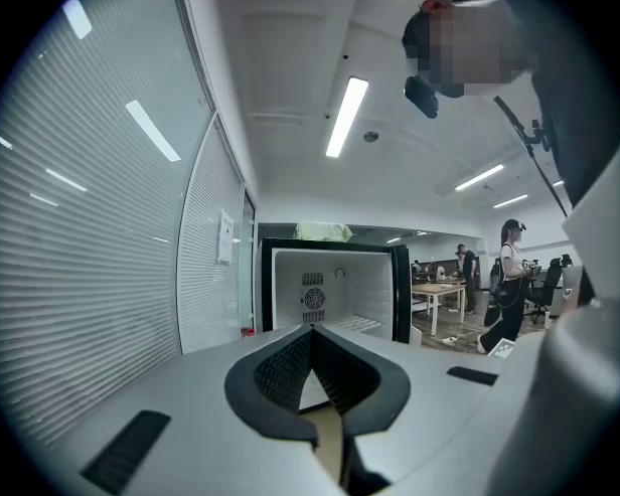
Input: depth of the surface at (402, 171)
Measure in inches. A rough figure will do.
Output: Roughly 133 inches from the viewpoint.
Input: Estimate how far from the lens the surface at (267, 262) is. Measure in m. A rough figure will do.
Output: Maybe 0.32 meters.
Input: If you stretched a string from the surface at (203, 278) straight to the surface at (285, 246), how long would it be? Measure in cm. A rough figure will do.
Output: Just about 99 centimeters.
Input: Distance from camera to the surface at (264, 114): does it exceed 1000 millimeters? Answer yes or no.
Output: yes
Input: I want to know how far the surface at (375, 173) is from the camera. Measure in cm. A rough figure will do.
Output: That's 348 centimeters.
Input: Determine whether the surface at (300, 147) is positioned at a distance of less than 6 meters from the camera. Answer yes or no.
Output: yes
